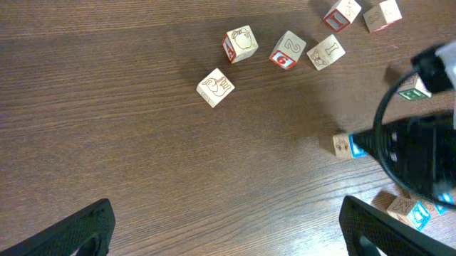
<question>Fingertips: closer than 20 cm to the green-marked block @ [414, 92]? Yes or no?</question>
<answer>no</answer>
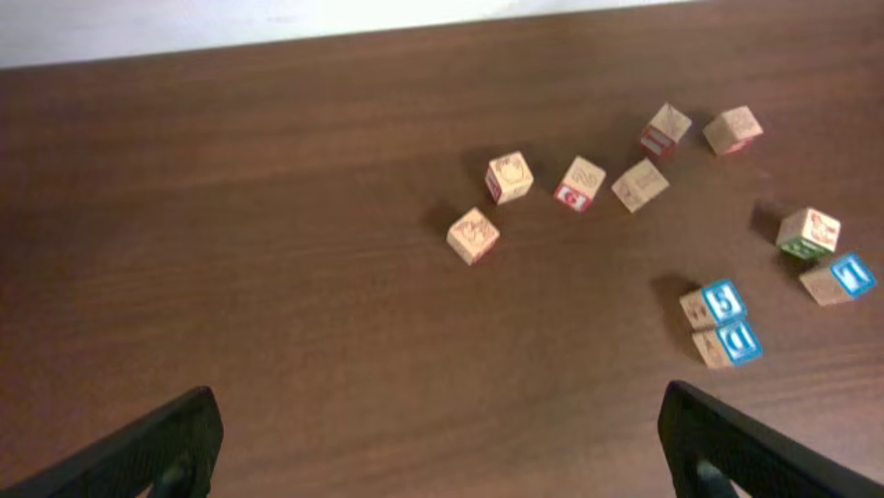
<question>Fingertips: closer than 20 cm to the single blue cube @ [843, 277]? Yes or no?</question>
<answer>no</answer>
